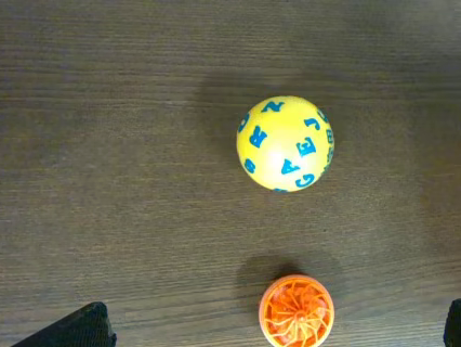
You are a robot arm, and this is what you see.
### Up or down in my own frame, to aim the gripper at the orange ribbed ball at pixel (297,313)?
down

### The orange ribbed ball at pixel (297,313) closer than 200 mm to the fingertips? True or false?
true

